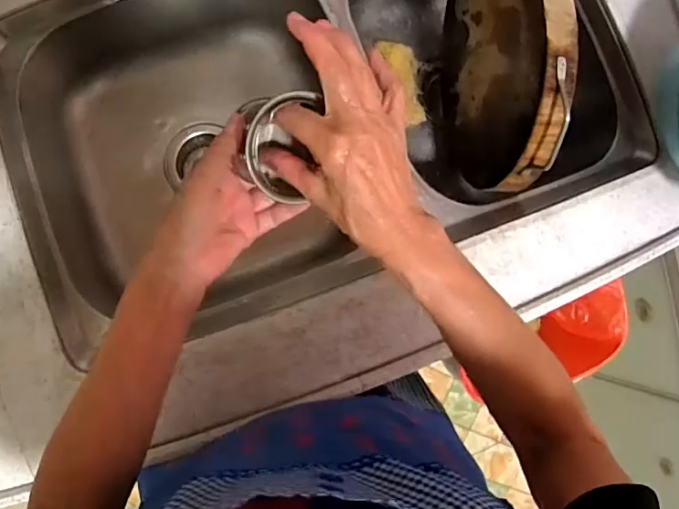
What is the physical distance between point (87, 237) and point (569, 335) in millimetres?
706

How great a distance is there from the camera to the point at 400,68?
0.743 meters

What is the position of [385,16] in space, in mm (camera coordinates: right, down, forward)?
(75, -345, 767)

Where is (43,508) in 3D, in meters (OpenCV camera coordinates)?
(-0.196, 0.175, 0.315)

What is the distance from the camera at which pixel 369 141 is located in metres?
0.350

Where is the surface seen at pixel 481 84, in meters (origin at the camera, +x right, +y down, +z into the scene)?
(0.175, -0.202, 0.640)

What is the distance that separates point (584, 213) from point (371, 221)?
35.9 centimetres

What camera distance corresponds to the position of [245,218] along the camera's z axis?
0.423 metres

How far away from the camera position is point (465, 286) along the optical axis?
368 millimetres

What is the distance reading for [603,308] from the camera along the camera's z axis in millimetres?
753

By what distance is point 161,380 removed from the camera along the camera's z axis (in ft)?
1.219

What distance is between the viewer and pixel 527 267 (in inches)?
23.07

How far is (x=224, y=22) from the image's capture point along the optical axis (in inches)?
27.43

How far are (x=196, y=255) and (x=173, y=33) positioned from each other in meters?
0.440

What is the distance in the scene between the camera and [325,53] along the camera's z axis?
13.63 inches
